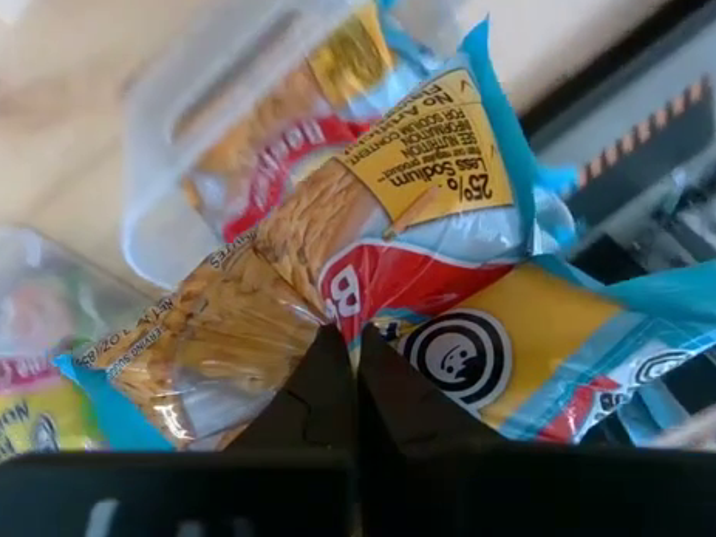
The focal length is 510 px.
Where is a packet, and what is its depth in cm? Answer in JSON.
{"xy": [546, 347], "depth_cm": 11.1}
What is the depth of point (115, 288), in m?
0.290
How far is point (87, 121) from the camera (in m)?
0.218
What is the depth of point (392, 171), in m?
0.114
